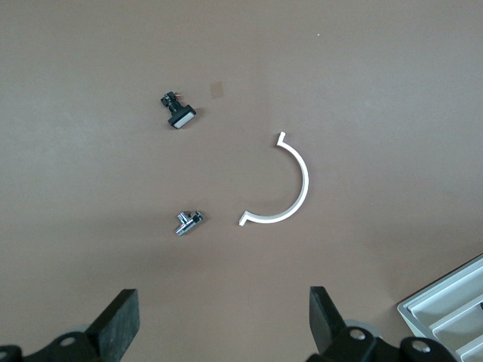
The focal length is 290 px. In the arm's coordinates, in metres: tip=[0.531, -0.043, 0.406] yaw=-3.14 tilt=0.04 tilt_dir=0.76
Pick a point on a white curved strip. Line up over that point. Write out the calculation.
White curved strip: at (250, 216)
Where the gripper would land: (245, 191)
Gap right in the image ≈ 0.011 m
Gap up in the image ≈ -0.047 m
Image right, in the arm's axes = (cos(yaw), sin(yaw)) = (cos(-3.14), sin(-3.14)) = (-1.000, -0.002)
Image up, in the arm's axes = (-sin(yaw), cos(yaw)) = (0.002, -1.000)
Move = gap right · image right + gap up · image up = 0.011 · (-1.000, -0.002) + (-0.047) · (0.002, -1.000) = (-0.011, 0.047) m
Goal = tip + move = (0.531, -0.043) + (-0.011, 0.047) = (0.520, 0.004) m
Length of the move = √((-0.011)² + 0.047²) = 0.048 m
Already lined up (within 0.02 m)? 0.048 ≥ 0.02, so no
